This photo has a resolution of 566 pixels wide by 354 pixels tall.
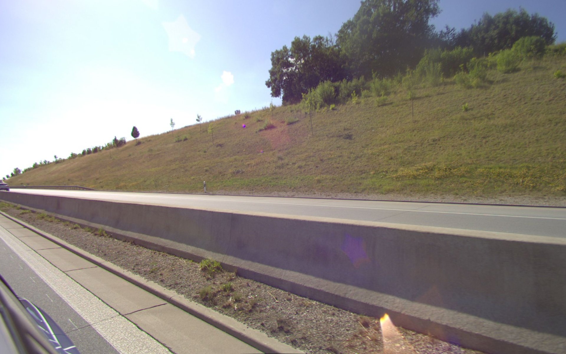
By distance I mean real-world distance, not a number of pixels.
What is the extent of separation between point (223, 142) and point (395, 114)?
2940 cm

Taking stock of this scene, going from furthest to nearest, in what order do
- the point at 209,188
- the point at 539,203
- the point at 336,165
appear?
1. the point at 209,188
2. the point at 336,165
3. the point at 539,203

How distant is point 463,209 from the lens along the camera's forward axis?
11350 millimetres

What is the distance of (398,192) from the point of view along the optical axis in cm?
1727

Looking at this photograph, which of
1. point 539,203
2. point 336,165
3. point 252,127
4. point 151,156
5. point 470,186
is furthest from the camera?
point 151,156

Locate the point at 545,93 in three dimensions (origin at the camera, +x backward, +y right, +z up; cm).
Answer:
(-2289, 2077, 625)

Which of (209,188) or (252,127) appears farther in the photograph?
(252,127)

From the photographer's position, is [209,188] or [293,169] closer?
[293,169]

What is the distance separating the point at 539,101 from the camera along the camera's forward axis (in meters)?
21.8

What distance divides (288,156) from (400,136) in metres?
11.0

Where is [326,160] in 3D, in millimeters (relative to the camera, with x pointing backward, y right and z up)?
(-26015, 4215, 1358)

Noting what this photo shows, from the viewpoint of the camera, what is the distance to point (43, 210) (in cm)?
1222

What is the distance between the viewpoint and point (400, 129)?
26.3 meters

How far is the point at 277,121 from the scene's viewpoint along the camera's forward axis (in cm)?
5086

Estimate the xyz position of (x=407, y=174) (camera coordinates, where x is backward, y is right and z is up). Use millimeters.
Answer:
(-18723, 8221, 110)

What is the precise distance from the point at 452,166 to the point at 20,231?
2061cm

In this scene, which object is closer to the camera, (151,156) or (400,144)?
(400,144)

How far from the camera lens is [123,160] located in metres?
74.8

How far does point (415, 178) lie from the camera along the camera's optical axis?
18107mm

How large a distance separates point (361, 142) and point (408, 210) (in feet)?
55.0

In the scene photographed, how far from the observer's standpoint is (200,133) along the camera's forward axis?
235 feet

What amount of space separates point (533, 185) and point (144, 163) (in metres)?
59.6

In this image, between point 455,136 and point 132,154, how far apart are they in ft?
258
